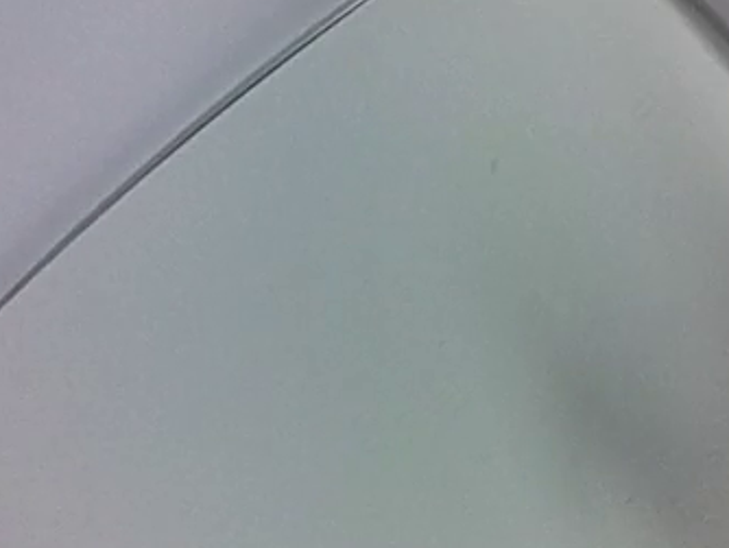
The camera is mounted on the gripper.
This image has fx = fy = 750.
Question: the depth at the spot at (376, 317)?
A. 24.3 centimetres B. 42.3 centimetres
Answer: B

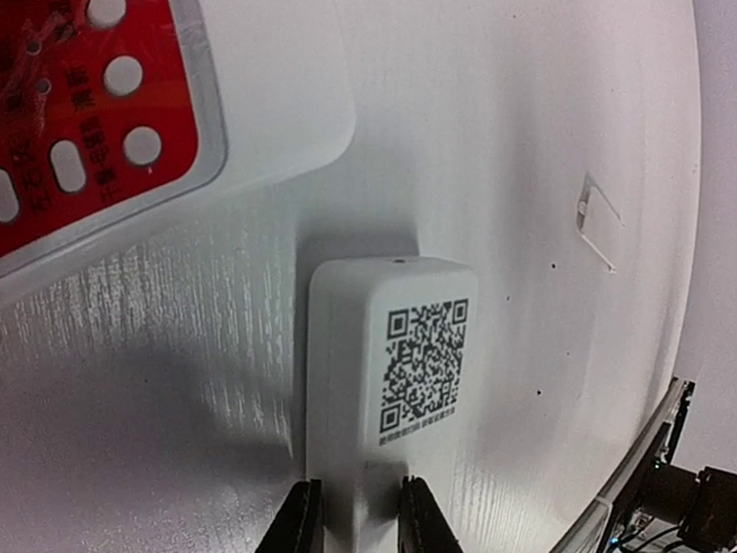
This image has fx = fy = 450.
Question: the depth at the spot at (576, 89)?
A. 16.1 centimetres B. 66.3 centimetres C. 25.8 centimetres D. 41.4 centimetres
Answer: A

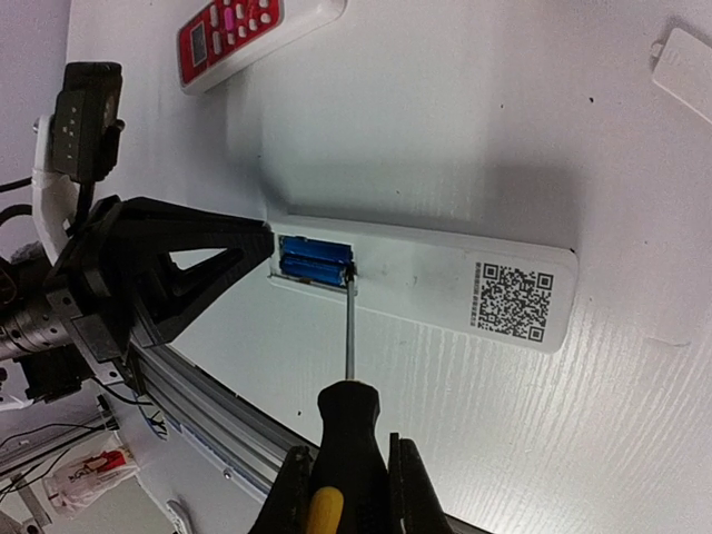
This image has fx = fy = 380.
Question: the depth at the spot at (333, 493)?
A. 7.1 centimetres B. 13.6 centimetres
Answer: A

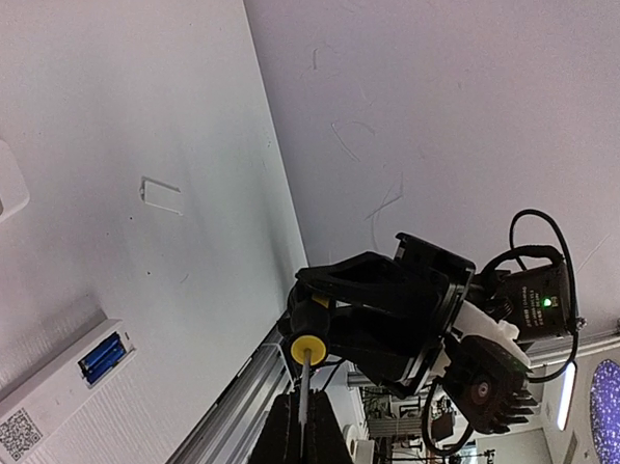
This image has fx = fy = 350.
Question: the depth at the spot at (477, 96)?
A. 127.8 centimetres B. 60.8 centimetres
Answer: B

